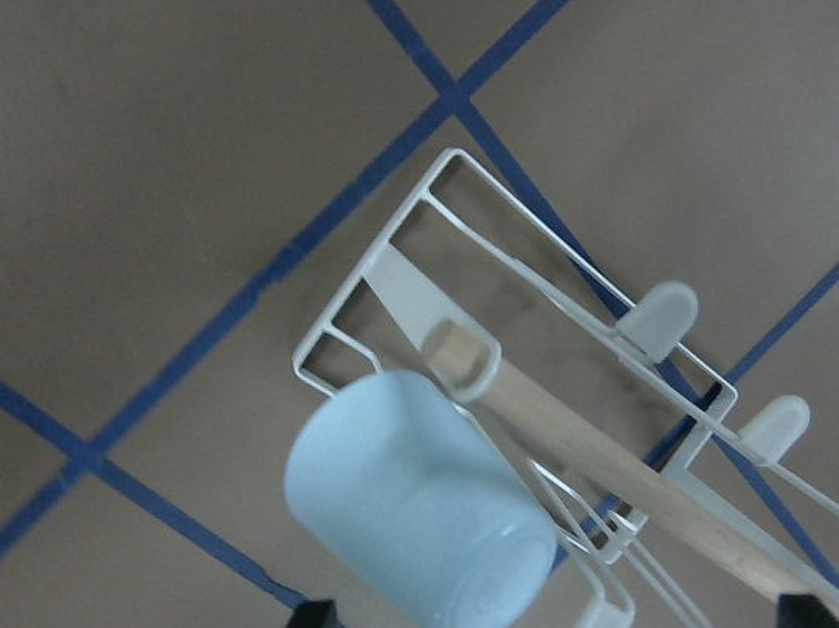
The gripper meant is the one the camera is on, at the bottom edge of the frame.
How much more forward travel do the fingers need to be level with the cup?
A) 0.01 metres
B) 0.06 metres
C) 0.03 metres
B)
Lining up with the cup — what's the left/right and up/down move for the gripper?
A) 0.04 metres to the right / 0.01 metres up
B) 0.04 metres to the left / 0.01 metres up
B)
